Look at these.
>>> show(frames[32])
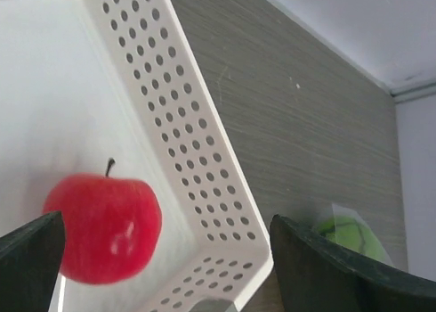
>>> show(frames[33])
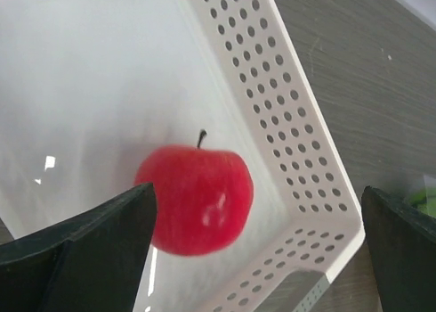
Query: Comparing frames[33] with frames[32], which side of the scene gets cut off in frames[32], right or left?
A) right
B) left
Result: B
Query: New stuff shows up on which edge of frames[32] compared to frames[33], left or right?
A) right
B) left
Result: A
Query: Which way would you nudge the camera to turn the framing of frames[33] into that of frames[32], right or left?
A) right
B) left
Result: A
